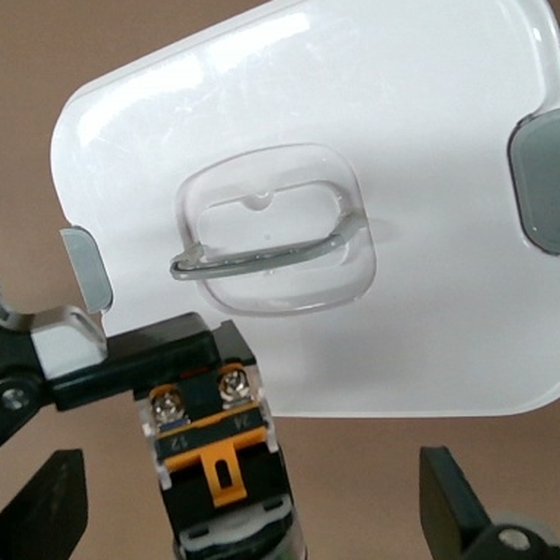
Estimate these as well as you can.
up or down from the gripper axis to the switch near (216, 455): down
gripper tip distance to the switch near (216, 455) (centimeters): 7
